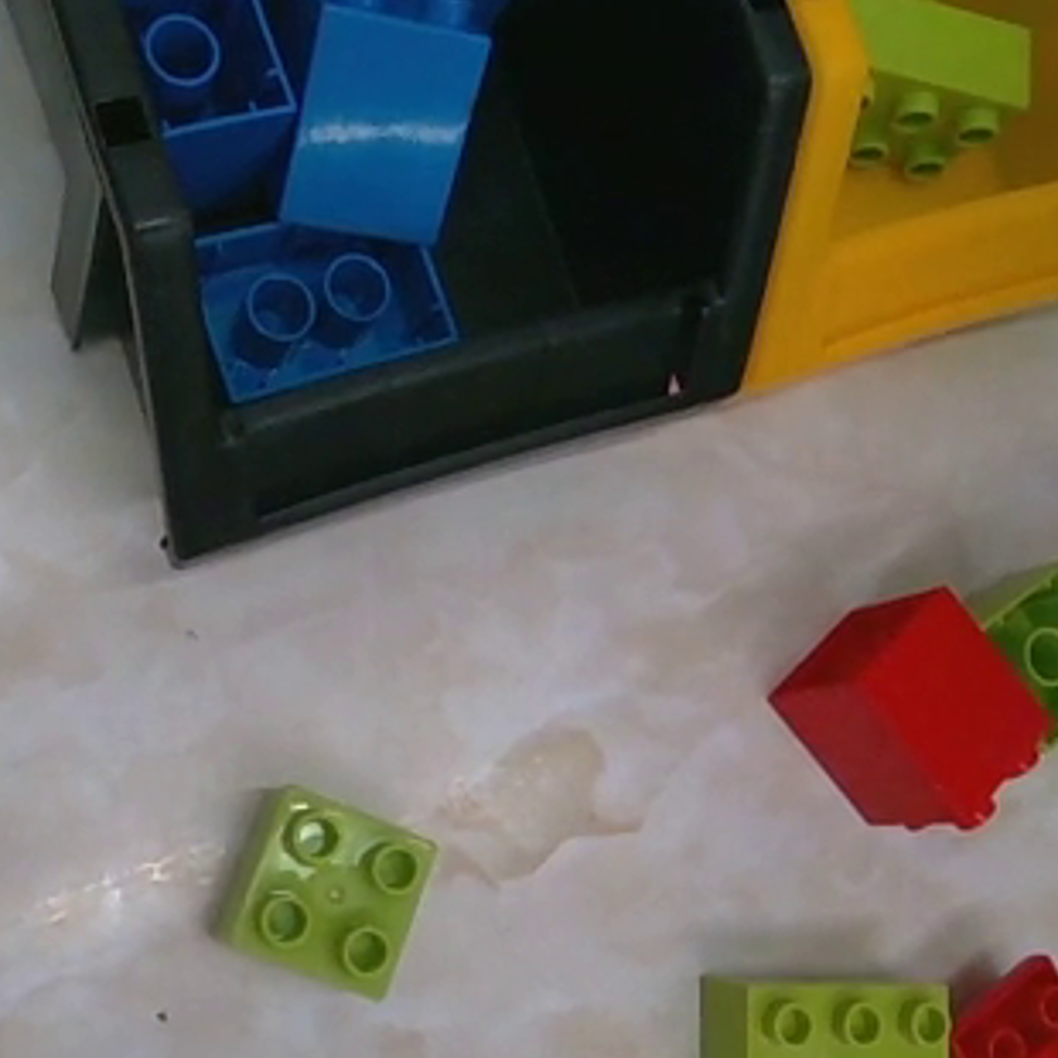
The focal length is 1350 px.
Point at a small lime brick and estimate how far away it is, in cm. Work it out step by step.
Position in the image: (332, 878)
Edge pixels: (244, 859), (410, 921)
Apparent size = √((410 - 244)² + (921 - 859)²) = 177 px
Physical size ≈ 3.3 cm
Depth = focal length × physical size / apparent size = 1350 × 3.3 / 177 = 25.2 cm
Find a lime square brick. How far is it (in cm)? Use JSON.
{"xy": [1046, 622], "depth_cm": 30.1}
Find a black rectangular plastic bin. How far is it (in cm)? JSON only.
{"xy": [605, 247], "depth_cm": 27.7}
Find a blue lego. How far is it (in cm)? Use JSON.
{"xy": [383, 56], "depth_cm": 23.4}
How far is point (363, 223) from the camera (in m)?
0.252
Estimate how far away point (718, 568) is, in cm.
29.9
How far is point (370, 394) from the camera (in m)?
0.234
